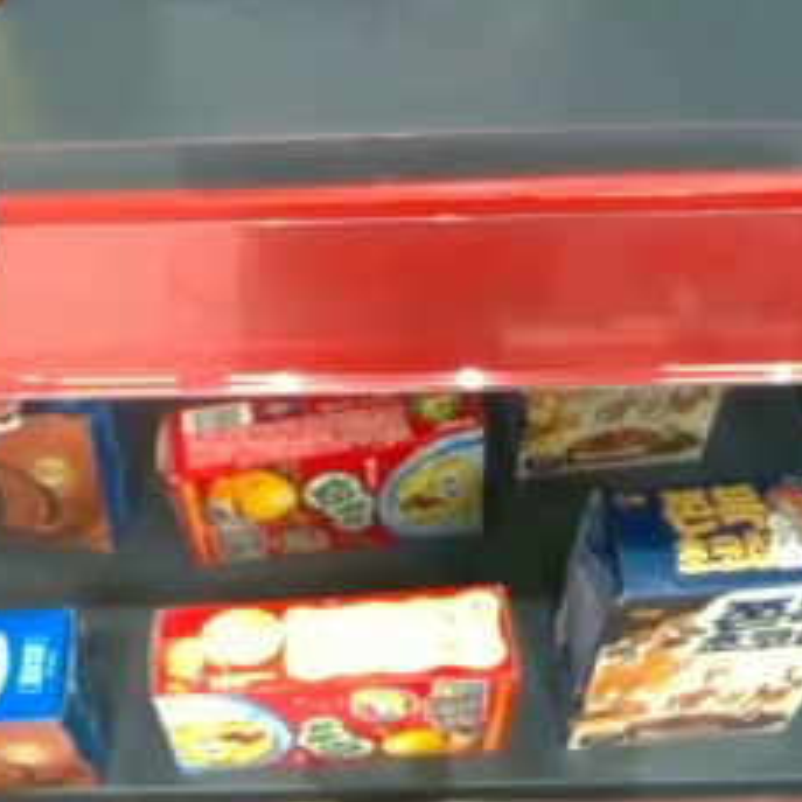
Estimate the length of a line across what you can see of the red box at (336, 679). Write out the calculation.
Real size ≈ 15.5 cm
Edges: (156, 692), (516, 667)
Size in pixels = √((516 − 156)² + (692 − 667)²) = 361 px
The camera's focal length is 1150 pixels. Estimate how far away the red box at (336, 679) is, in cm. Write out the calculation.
Depth = focal length × real size / size in pixels = 1150 × 15.5 / 361 = 49.4 cm
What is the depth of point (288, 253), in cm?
20.8
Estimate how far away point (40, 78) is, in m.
0.222
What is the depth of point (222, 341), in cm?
20.7
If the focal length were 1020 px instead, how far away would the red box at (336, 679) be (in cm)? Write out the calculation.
Depth = focal length × real size / size in pixels = 1020 × 15.5 / 361 = 43.8 cm
